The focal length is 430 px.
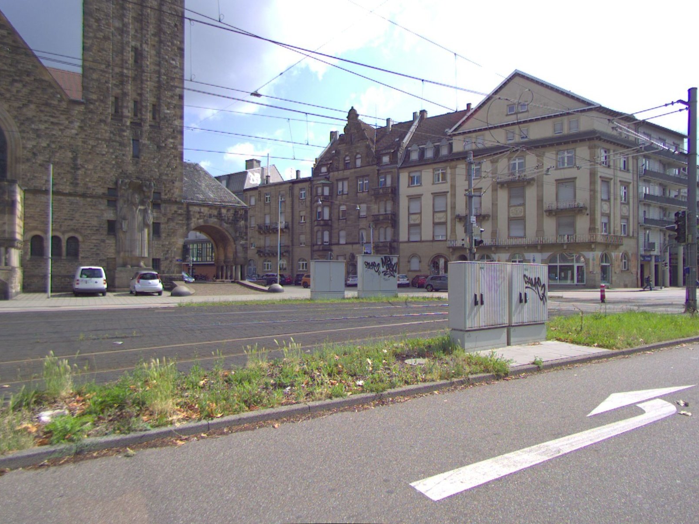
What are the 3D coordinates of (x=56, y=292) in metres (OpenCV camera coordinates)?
(-18.24, 1.83, 26.22)

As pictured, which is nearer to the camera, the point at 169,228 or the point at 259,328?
the point at 259,328

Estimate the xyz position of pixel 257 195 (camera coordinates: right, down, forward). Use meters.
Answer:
(-15.58, -10.78, 72.61)

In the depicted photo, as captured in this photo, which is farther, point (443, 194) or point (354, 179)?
point (354, 179)

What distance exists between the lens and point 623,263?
49.9 m

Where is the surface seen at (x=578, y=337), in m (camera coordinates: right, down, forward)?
(4.24, 1.34, 8.09)

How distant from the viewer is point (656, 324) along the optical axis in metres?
9.79

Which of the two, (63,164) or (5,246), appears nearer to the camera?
(5,246)

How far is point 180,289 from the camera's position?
91.6 ft

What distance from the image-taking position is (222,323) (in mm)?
10209

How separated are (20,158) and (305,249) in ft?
138

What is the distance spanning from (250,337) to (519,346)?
4844 millimetres

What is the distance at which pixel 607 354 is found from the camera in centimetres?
722

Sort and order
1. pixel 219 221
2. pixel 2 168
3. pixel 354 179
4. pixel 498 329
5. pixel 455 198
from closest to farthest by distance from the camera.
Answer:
pixel 498 329 → pixel 2 168 → pixel 219 221 → pixel 455 198 → pixel 354 179

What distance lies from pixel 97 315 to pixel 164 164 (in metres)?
24.5

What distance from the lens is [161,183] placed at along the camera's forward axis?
109ft

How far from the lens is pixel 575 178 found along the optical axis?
1860 inches

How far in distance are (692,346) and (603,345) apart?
197 cm

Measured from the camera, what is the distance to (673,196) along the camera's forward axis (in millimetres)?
55801

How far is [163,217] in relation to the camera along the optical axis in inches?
1313

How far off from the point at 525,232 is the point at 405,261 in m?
15.3

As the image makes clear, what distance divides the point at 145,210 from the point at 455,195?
120ft

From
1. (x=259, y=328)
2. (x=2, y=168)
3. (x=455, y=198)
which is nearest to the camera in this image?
(x=259, y=328)
